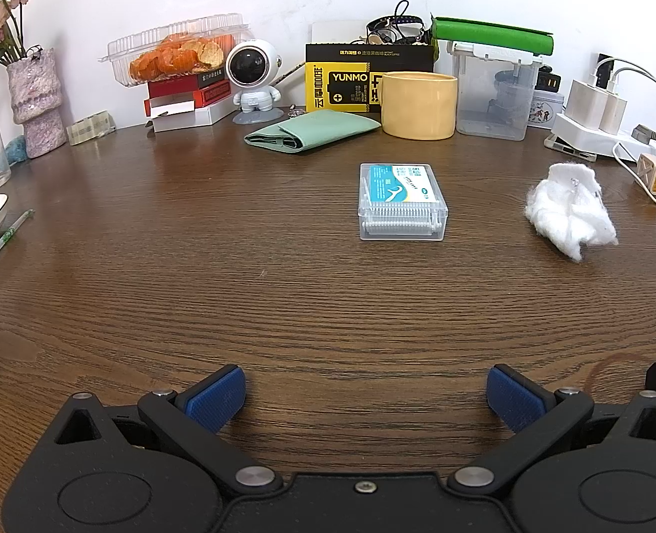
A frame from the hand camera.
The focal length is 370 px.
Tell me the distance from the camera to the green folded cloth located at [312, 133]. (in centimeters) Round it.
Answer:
39 centimetres.
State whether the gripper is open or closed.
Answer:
The gripper is open, with its two blue-padded fingers spread wide apart.
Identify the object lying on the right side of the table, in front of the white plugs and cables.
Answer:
It is a crumpled, soft white piece of material that looks like cotton or tissue.
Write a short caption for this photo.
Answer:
Gripper facing a cluttered wooden table
